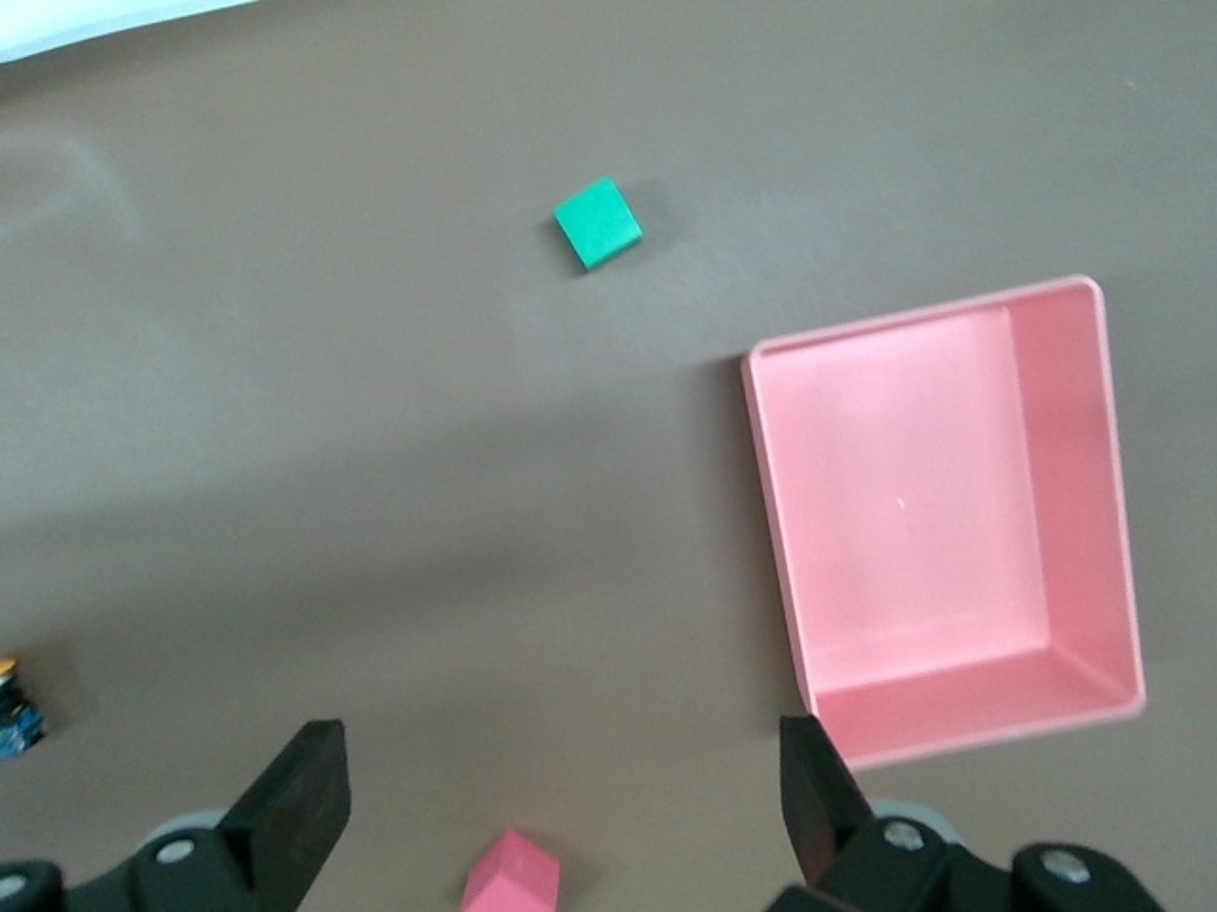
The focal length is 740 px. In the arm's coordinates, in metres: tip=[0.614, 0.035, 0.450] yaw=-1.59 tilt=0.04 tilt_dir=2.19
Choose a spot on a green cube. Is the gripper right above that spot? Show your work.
Green cube: pixel (598, 219)
Spot straight below the gripper: (611, 455)
Gap right in the image ≈ -0.006 m
Gap up in the image ≈ 0.181 m
Image right, in the arm's axes = (cos(yaw), sin(yaw)) = (cos(-1.59), sin(-1.59)) = (-0.019, -1.000)
Image up, in the arm's axes = (-sin(yaw), cos(yaw)) = (1.000, -0.019)
Move = gap right × image right + gap up × image up = -0.006 × (-0.019, -1.000) + 0.181 × (1.000, -0.019) = (0.181, 0.003) m
Target = tip + move = (0.614, 0.035) + (0.181, 0.003) = (0.795, 0.038) m
Length of the move = √(0.181² + 0.003²) = 0.181 m
Lined up (within 0.02 m)? 0.181 ≥ 0.02, so no
